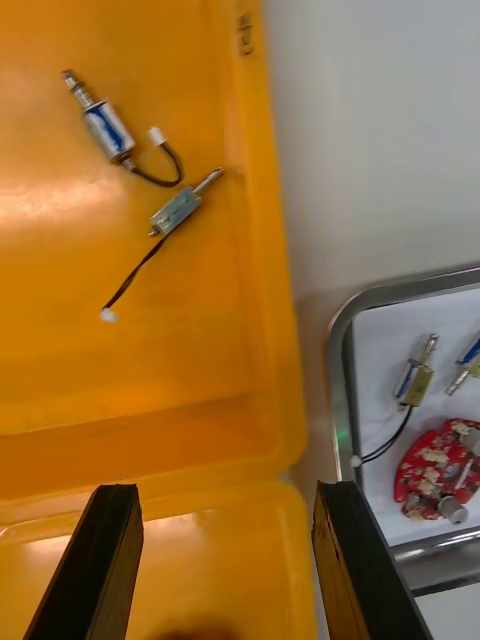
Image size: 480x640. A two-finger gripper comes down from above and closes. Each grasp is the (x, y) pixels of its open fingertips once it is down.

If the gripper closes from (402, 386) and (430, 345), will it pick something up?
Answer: No

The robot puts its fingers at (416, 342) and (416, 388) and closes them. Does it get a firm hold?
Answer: No

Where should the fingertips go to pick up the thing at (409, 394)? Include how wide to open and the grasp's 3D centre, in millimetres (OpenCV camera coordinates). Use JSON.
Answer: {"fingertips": [[390, 345], [439, 391]], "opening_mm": 58, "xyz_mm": [136, 43, 287]}

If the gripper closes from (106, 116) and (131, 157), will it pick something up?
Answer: No

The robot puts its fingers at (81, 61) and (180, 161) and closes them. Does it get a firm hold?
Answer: No

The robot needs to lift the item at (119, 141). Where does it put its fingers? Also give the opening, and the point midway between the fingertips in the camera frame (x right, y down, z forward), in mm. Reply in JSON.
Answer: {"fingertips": [[88, 161], [143, 122]], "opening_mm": 40, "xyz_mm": [-68, -99, 231]}

